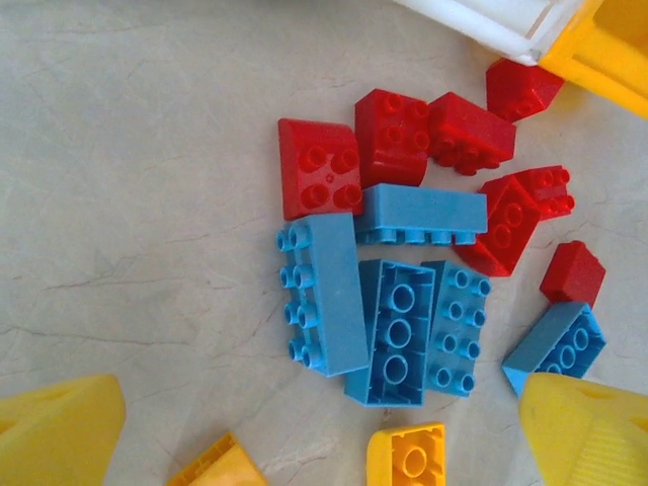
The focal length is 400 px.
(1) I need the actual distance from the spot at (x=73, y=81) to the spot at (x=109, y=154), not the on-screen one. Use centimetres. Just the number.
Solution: 3.0
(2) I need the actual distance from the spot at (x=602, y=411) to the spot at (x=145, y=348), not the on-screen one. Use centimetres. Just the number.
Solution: 14.7
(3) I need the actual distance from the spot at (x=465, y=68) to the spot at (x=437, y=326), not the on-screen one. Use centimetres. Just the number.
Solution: 16.0
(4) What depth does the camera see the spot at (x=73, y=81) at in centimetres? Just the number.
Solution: 15.2
